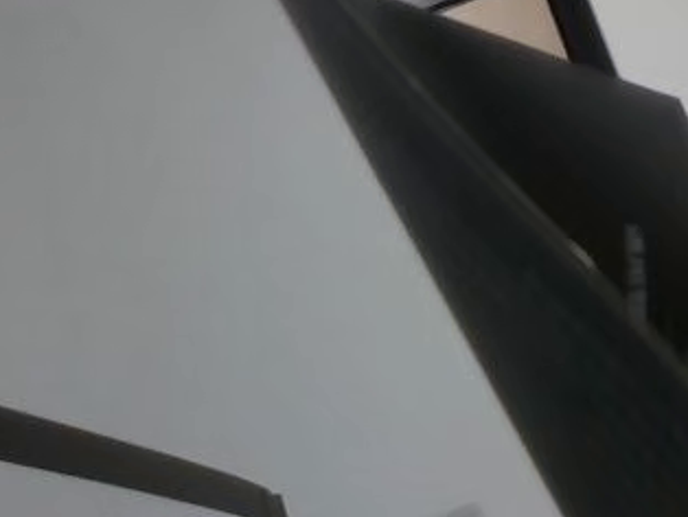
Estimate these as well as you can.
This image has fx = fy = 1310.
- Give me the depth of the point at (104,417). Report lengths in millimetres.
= 395
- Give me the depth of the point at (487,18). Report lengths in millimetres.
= 1950
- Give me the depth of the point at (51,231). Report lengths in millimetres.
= 412
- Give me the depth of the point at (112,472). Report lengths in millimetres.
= 380
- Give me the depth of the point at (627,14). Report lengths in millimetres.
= 1904
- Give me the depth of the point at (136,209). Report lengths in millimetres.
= 483
